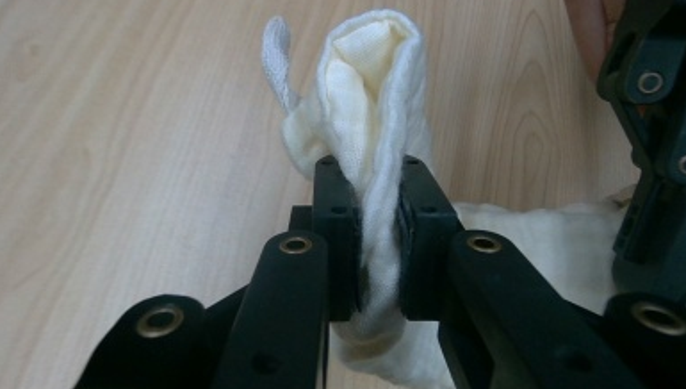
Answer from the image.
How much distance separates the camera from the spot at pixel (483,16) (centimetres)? ~24.4 cm
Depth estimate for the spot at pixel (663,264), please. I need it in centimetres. ~10.7 cm
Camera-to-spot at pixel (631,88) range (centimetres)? ~10.3 cm
